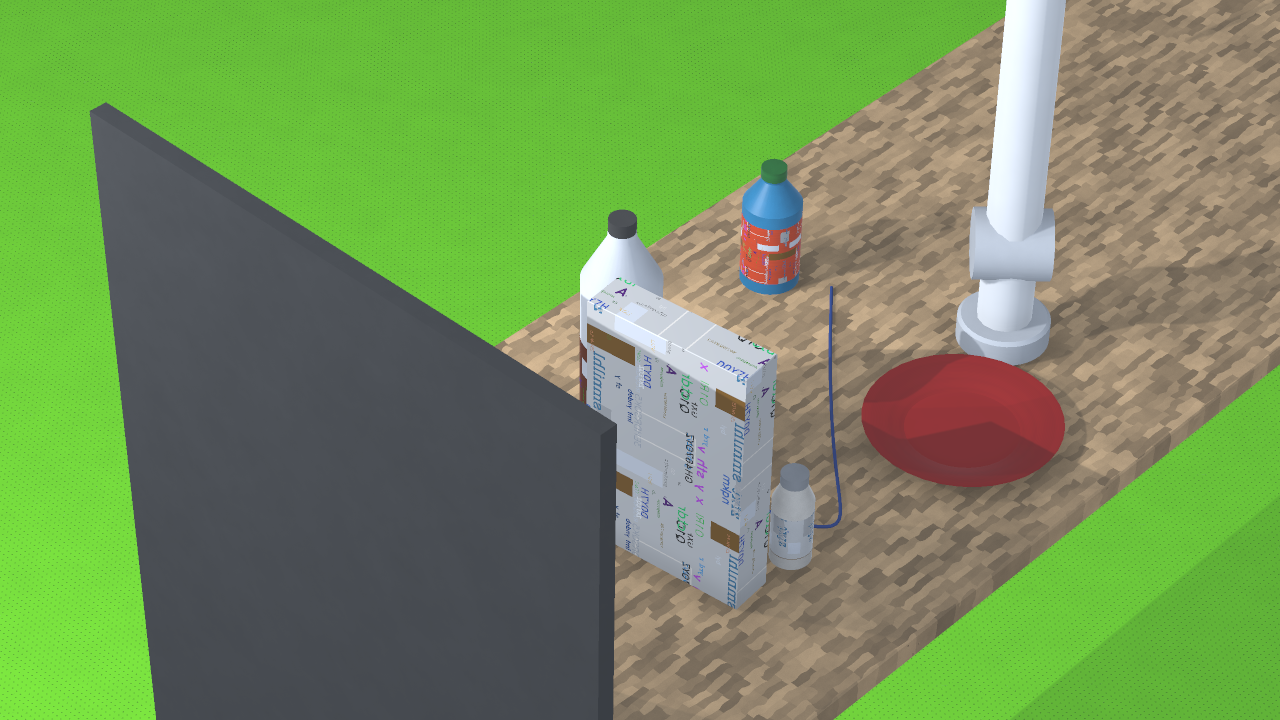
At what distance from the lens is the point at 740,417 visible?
3386 mm

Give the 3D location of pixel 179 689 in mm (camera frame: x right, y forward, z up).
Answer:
(-493, 3662, -352)

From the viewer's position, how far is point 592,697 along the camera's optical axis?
3077mm

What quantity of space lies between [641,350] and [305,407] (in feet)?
1.301

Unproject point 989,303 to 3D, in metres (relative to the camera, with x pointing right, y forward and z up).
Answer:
(0.392, 3.836, 0.063)

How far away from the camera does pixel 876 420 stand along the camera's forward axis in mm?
3763

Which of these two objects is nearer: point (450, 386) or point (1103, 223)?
point (450, 386)

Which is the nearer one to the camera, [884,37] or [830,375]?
[830,375]

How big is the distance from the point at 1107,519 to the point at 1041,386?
1238mm

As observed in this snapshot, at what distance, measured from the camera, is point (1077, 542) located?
16.286 feet

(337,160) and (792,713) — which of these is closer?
(792,713)

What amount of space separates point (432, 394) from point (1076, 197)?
1.309 metres

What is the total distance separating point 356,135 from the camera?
570.3 centimetres

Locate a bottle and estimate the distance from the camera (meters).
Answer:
(771,232), 3.894 meters

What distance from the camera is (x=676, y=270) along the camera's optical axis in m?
3.985

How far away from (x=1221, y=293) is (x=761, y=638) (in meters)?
0.795

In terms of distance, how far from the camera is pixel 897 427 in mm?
3766

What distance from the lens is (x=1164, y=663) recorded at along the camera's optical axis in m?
4.776
